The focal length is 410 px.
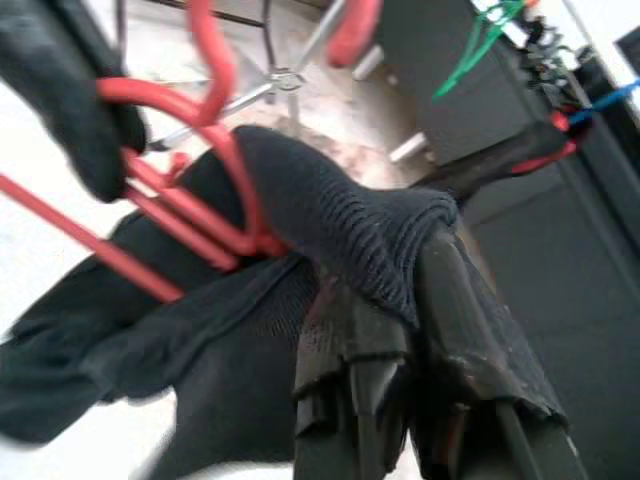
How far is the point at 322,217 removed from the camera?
7.1cm

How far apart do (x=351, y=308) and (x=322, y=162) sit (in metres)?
0.035

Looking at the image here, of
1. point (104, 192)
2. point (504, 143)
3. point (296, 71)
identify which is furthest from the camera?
point (296, 71)

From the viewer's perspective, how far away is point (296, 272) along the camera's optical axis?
10.4 centimetres

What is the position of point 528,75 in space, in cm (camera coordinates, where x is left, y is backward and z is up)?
(-56.2, -109.2, 43.0)

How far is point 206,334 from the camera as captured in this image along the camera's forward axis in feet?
0.401

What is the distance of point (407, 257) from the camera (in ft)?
0.208

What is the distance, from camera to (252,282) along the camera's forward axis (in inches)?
4.51

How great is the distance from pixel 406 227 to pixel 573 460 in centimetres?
4.1

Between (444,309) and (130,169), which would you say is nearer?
(444,309)

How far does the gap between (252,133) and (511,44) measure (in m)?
1.228

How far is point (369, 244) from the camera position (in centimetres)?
6.4

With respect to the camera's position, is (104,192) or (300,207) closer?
(300,207)

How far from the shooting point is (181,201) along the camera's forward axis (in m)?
0.129

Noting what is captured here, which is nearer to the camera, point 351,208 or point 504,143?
point 351,208

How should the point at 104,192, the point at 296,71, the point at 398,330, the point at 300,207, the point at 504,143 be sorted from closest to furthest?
the point at 398,330, the point at 300,207, the point at 104,192, the point at 504,143, the point at 296,71

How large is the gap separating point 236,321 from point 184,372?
3.6cm

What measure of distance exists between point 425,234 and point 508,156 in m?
0.586

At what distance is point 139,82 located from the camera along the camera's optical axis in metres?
0.115

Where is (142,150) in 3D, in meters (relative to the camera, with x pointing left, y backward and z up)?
(0.061, -0.139, 0.029)

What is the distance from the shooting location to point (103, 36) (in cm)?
12.7

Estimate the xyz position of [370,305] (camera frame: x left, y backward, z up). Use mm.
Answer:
(-7, -60, -10)
